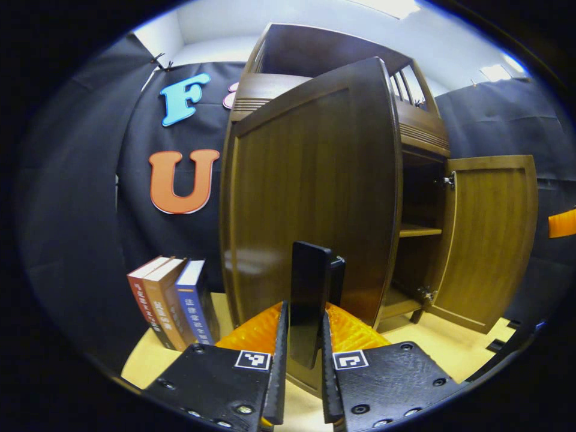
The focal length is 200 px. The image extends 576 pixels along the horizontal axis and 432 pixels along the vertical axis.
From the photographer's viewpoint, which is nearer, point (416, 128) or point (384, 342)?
point (384, 342)

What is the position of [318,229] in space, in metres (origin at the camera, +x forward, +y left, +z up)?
(0.164, -0.027, -0.013)

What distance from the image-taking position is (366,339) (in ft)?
0.24

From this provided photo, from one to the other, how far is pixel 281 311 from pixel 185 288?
255mm

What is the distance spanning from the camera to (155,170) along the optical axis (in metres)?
0.65

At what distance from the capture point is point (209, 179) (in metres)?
0.69

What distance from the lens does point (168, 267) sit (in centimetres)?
34.9

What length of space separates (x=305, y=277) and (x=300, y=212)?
81 mm

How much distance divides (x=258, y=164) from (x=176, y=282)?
0.897 feet

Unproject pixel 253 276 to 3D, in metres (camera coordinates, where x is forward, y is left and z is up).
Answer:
(0.263, 0.052, -0.099)

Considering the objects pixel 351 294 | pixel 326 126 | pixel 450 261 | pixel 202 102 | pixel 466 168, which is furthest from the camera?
pixel 202 102

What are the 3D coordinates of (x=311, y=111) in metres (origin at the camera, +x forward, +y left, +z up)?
(0.165, -0.021, 0.120)

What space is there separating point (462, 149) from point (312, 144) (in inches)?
44.70

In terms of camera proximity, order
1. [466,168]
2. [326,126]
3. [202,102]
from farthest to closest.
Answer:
[202,102] > [466,168] > [326,126]

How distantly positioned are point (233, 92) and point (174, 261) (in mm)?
821

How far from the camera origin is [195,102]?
65.6 cm

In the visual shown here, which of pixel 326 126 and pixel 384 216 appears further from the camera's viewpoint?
pixel 326 126

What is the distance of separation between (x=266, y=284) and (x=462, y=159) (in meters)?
0.53

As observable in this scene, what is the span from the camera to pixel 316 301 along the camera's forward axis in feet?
0.36

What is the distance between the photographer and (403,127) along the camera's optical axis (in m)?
0.33

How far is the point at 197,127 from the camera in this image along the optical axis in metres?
0.67

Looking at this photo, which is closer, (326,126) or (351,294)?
(351,294)

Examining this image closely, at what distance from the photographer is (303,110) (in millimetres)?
173
